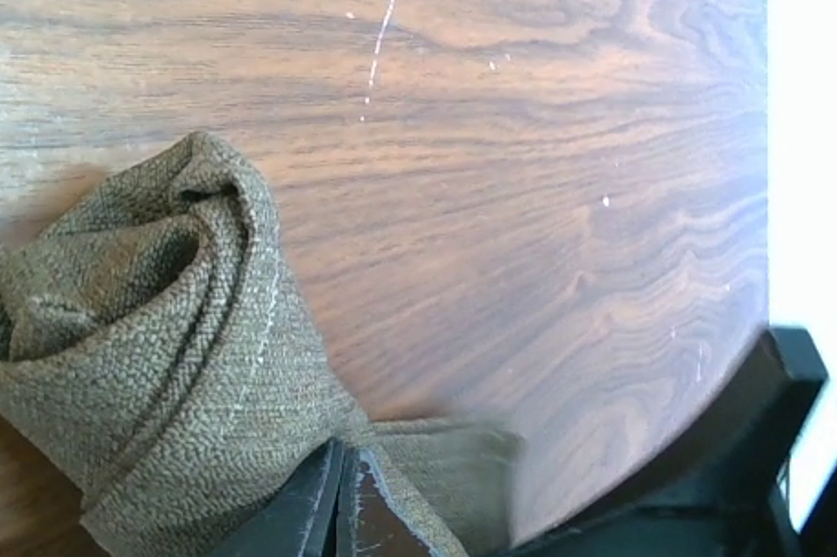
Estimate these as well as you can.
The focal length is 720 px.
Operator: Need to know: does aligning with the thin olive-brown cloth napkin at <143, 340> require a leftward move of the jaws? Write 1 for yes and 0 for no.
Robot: 1
